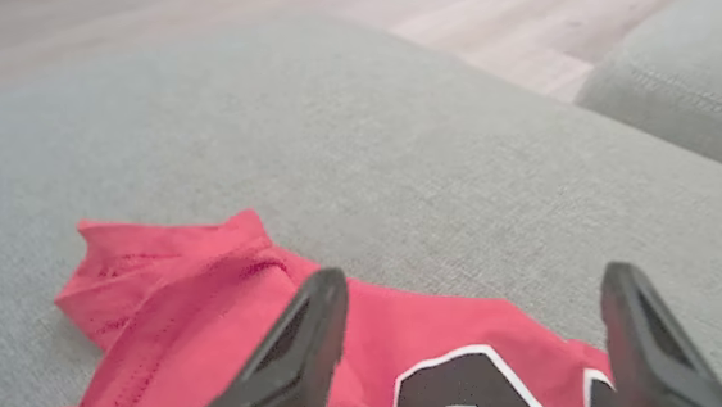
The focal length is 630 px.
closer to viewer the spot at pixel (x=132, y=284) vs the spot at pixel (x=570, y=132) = spot at pixel (x=132, y=284)
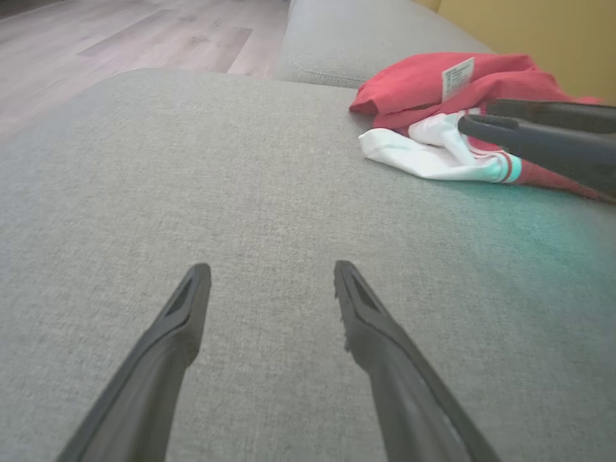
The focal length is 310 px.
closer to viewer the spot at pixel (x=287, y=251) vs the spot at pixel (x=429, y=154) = spot at pixel (x=287, y=251)
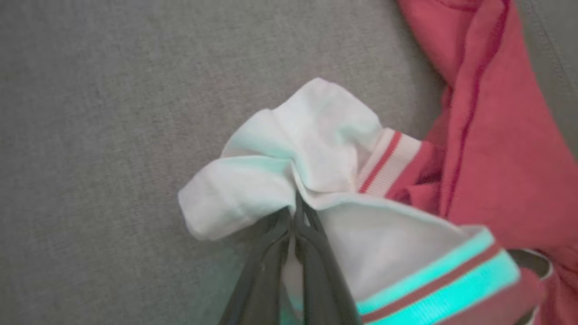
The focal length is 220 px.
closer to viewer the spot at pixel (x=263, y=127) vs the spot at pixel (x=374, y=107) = spot at pixel (x=263, y=127)
